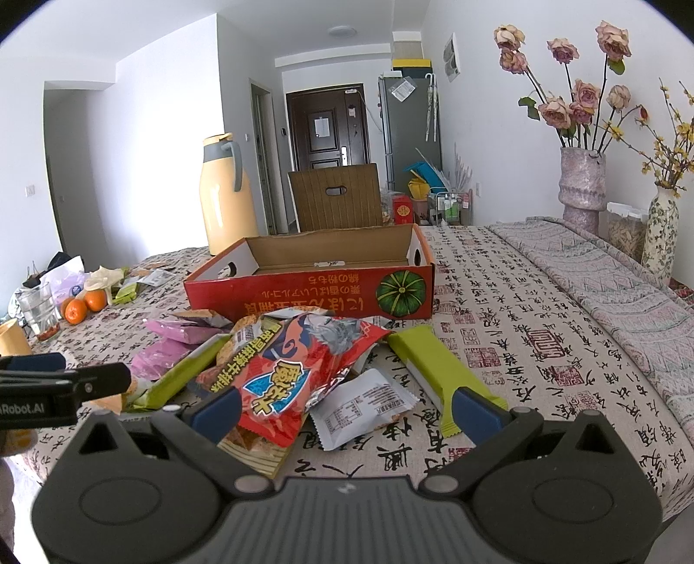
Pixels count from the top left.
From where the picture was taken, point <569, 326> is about 33.3 cm away.
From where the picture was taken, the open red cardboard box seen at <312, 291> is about 38.3 cm away.
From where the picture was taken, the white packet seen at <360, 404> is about 23.9 cm away.
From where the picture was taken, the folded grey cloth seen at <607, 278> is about 42.6 cm away.
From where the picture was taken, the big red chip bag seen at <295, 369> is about 24.9 cm away.
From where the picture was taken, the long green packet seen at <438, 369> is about 26.6 cm away.
